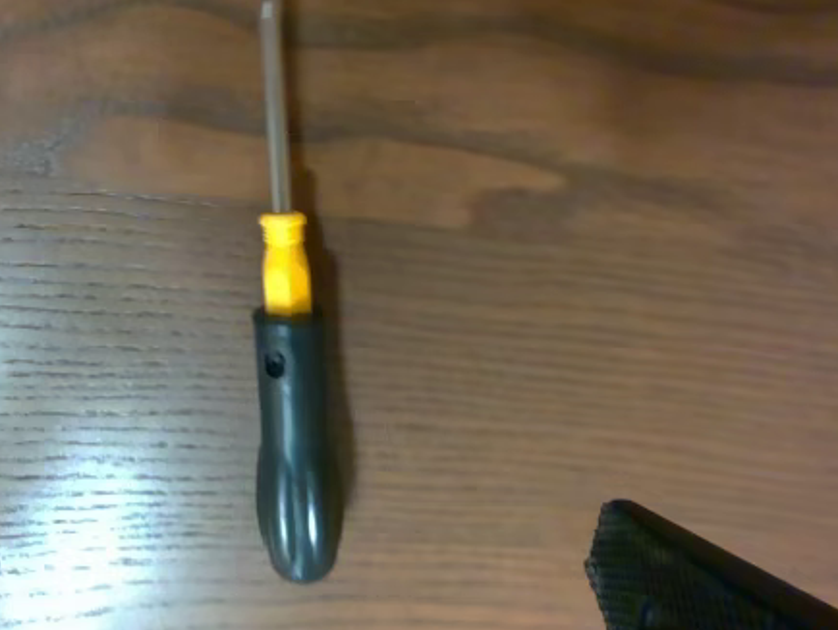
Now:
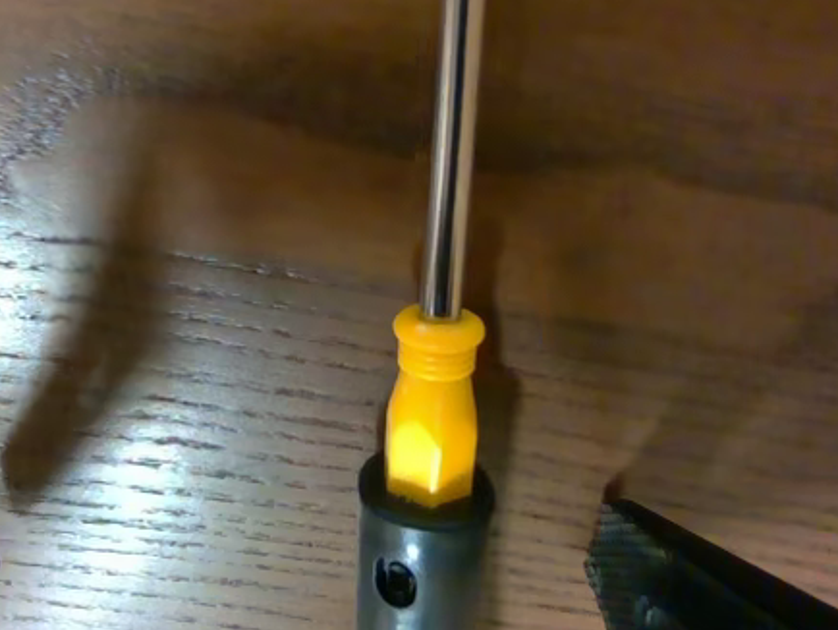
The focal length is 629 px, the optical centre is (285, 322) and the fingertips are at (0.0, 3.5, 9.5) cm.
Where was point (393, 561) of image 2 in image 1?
[273, 352]
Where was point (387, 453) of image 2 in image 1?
[264, 294]
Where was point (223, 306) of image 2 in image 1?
[170, 225]
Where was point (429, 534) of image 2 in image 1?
[288, 326]
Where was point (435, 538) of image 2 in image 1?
[290, 328]
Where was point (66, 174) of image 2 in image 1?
[83, 157]
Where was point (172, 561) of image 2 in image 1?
[149, 401]
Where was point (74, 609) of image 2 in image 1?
[86, 446]
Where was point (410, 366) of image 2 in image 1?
[269, 238]
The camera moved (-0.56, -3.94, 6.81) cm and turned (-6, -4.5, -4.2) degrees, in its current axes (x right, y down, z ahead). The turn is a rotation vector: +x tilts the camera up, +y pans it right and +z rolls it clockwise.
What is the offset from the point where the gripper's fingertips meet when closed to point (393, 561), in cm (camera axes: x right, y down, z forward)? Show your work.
In image 1: (273, 352)
Lens distortion: small
Corrected for the turn = (273, 352) rotated by (6, 4.5, 4.2) degrees = (323, 287)
Disparity in y = 287 - 561 = -274 px
Pixels from centre = 287 - 322 = -35 px
Depth = (focal length * move down - pixels from centre * move ahead) / disparity = (629 * (-3.94) - (-35) * 6.81) / (-274) = (-2478.26 - (-238.35)) / (-274) = -2239.91 / (-274) = 8.2 cm
Right of the camera = (x - centre x) * depth / focal length = (393 - 285) * 8.2 / 629 = 1.4 cm
Down from the camera = (y - centre y) * depth / focal length = (561 - 322) * 8.2 / 629 = 3.1 cm
Offset = (right, down, depth) - fingertips = (1.4, 3.1, 8.2) - (0.0, 3.5, 9.5) = (1.4, -0.4, -1.3) cm
Between the fingers? yes
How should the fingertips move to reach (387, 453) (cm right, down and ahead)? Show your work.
In image 1: (264, 294)
Lens distortion: small
Corrected for the turn = (264, 294) rotated by (6, 4.5, 4.2) degrees = (318, 228)
Disparity in y = 228 - 453 = -225 px
Pixels from centre = 228 - 322 = -94 px
Depth = (focal length * move down - pixels from centre * move ahead) / disparity = (629 * (-3.94) - (-94) * 6.81) / (-225) = (-2478.26 - (-640.14)) / (-225) = -1838.12 / (-225) = 8.2 cm
Right of the camera = (x - centre x) * depth / focal length = (387 - 285) * 8.2 / 629 = 1.3 cm
Down from the camera = (y - centre y) * depth / focal length = (453 - 322) * 8.2 / 629 = 1.7 cm
Offset = (right, down, depth) - fingertips = (1.3, 1.7, 8.2) - (0.0, 3.5, 9.5) = (1.3, -1.8, -1.3) cm
Between the fingers? no
